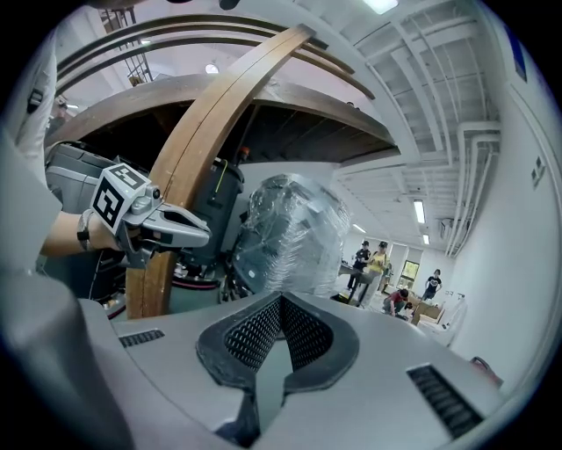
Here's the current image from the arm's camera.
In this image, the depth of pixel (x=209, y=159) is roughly 41 cm.
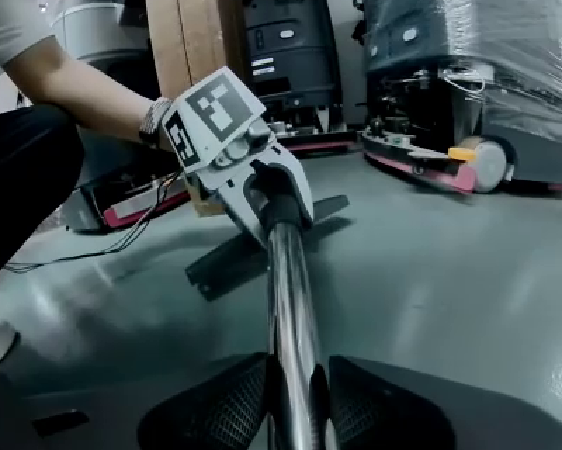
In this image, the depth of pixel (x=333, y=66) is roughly 82 cm.
